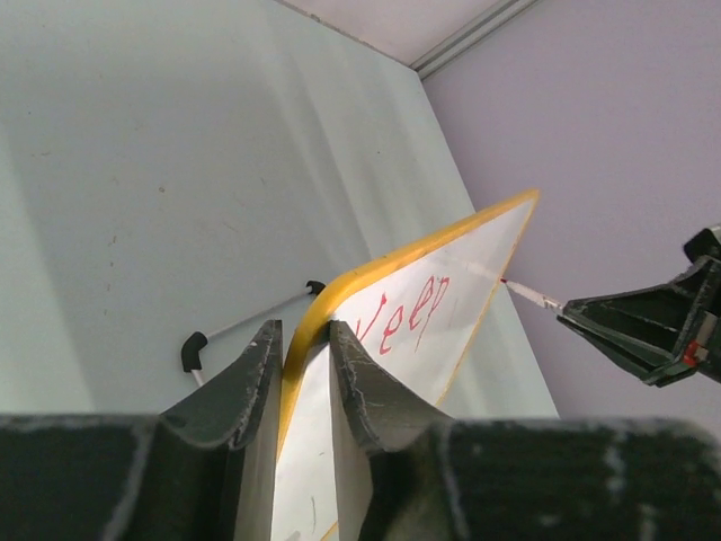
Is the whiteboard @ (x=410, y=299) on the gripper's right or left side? right
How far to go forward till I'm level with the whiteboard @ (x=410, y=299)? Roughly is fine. approximately 0.05 m
